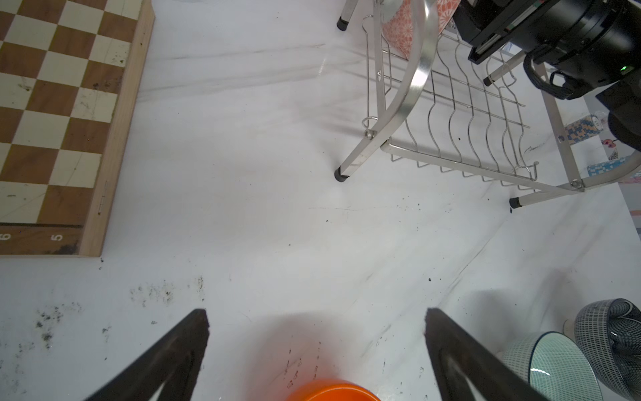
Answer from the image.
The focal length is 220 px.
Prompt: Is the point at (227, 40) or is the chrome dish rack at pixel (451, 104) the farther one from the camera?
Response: the chrome dish rack at pixel (451, 104)

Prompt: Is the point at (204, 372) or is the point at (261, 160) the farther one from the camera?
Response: the point at (261, 160)

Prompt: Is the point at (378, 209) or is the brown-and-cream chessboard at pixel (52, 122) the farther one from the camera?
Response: the point at (378, 209)

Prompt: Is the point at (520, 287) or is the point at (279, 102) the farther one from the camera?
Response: the point at (520, 287)

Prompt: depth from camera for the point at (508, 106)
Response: approx. 43.1 cm

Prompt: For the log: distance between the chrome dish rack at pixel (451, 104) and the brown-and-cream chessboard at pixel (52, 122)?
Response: approx. 48.0 cm

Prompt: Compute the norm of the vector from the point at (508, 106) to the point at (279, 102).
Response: approx. 44.8 cm

